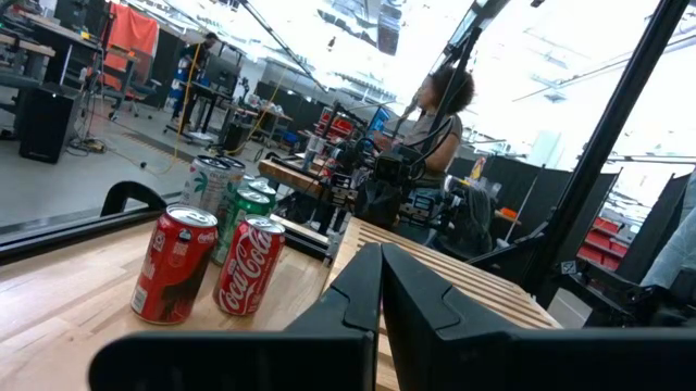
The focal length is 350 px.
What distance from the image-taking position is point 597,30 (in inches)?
156.42

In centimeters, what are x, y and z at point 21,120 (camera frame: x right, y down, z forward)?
(-280.9, -67.2, 297.6)

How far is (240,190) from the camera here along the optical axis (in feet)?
1.841

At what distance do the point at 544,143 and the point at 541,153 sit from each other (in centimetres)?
13.7

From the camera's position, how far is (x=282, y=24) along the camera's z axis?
5366 mm

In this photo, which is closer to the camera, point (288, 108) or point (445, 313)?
point (445, 313)

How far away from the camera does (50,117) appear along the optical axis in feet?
9.707

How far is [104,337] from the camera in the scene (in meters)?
0.348

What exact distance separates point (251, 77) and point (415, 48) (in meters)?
2.576

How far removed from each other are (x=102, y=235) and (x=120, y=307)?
17.9 cm

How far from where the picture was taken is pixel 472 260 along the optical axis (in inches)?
30.04

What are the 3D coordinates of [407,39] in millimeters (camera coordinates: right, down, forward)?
(825, -2309, 5089)

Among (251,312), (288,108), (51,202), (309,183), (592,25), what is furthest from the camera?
(288,108)

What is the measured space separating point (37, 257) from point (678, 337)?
0.563 meters

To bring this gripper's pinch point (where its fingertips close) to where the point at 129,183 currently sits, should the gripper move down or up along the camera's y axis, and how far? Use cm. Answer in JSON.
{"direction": "up", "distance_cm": 4.7}

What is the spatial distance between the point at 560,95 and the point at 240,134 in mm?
4643

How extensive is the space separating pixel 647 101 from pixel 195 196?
5109 millimetres

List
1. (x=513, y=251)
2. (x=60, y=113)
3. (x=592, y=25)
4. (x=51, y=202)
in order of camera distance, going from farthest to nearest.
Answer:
(x=592, y=25)
(x=60, y=113)
(x=51, y=202)
(x=513, y=251)

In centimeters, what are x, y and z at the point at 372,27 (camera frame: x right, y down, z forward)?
(32.5, -251.6, 515.6)

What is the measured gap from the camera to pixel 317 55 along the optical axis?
17.828 feet

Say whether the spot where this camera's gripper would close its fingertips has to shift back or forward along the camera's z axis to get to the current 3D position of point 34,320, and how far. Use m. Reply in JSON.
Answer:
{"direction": "forward", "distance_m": 0.225}

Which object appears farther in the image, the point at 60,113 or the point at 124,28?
the point at 124,28

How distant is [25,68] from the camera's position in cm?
322.4

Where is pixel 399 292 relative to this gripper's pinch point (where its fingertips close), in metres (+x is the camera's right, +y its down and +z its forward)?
(0.001, 0.002, -0.029)

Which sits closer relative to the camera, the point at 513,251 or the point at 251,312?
the point at 251,312

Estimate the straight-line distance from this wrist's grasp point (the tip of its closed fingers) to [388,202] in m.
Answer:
0.480

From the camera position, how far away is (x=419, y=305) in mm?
67
